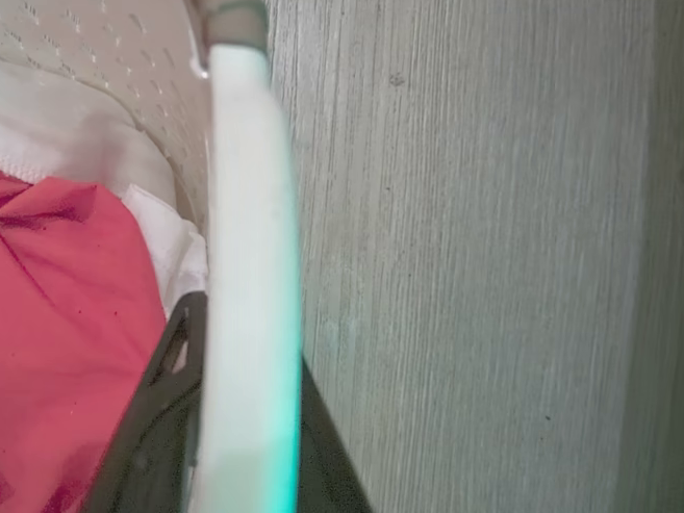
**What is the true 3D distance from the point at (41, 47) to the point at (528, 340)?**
roughly 213 mm

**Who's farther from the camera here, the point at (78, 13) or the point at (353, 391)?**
the point at (353, 391)

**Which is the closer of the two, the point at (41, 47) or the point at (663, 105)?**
the point at (41, 47)

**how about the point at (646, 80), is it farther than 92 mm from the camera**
yes

